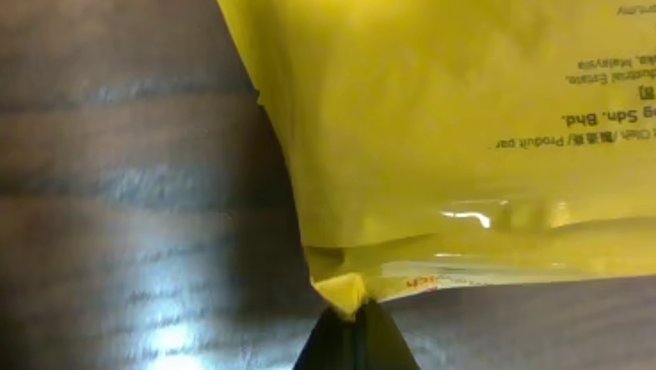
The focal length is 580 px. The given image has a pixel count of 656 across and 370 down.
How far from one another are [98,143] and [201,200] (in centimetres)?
2.1

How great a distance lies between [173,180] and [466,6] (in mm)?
58

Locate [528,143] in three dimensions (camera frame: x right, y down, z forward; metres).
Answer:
(0.032, -0.007, 0.090)

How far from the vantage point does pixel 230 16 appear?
9.5cm

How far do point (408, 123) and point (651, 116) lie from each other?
38 mm

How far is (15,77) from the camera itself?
0.101 m

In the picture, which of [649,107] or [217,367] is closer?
[649,107]

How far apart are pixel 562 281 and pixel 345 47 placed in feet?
0.176

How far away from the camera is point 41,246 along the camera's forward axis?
107mm

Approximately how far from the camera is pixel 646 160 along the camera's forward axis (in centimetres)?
9.0

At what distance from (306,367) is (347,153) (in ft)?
0.112

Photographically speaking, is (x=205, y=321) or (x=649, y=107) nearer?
(x=649, y=107)

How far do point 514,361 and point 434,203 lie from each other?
38 millimetres

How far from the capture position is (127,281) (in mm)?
108

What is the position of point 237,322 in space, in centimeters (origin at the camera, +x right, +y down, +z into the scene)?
(-1.7, 2.5, 10.9)

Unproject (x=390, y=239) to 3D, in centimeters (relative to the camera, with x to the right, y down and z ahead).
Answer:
(1.0, 0.9, 9.6)

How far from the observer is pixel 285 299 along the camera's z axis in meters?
0.108

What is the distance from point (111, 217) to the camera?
105 mm

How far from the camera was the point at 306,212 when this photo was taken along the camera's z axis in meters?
0.096

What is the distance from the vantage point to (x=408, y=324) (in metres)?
0.108
